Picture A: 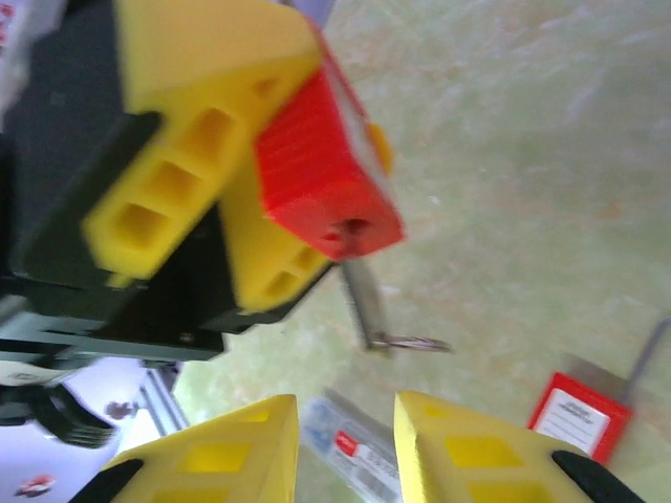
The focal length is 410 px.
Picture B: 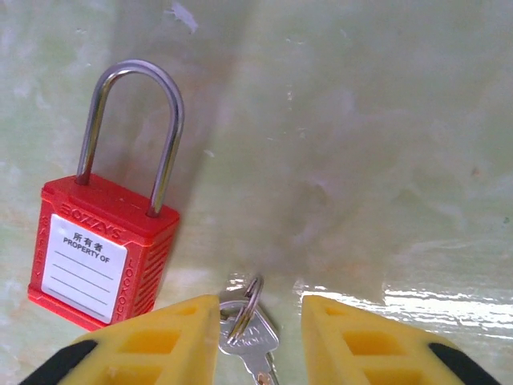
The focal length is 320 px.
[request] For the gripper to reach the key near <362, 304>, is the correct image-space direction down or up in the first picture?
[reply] up
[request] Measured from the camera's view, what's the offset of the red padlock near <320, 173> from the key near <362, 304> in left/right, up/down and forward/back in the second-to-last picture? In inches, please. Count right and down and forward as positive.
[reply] [-0.3, -1.0, -0.5]
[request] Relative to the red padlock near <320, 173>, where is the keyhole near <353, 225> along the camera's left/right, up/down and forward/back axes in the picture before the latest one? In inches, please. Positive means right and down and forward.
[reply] [+0.3, +0.4, +0.6]
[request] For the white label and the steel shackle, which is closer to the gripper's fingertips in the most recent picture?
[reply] white label
